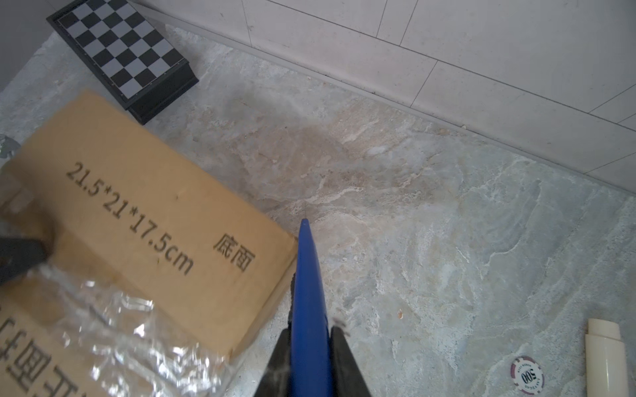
Query: Tell me the depth offset from pixel [347, 379] to pixel [425, 210]. (in cm)
Result: 28.5
Query: Tell me the depth offset from pixel [223, 204] to pixel [519, 316]. (in cm)
Result: 15.0
Query: Could you check if pixel [457, 59] is closer to the camera than 10 centimetres?
Result: no
